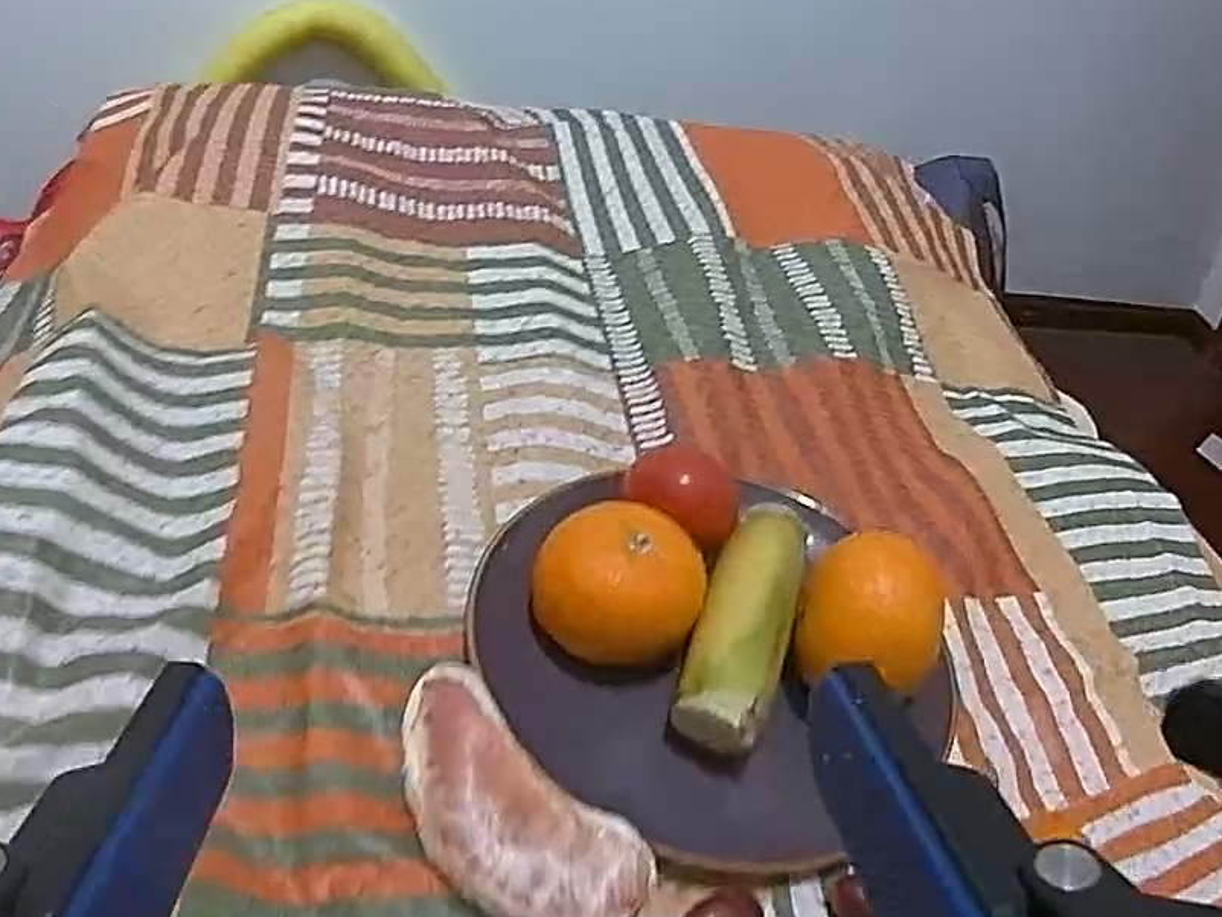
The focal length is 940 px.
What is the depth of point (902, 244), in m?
0.64
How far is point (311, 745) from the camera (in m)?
0.30
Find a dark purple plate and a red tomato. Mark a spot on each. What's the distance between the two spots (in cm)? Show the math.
Dark purple plate: pixel (753, 820), depth: about 29.5 cm
Red tomato: pixel (686, 483), depth: about 37.2 cm
Difference in the image plane: about 11.3 cm
Depth difference = 37.2 - 29.5 = 7.7 cm
Distance = sqrt(difference in the image plane^2 + depth difference^2) = sqrt(11.3^2 + 7.7^2) = 13.7 cm
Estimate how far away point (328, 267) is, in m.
0.53
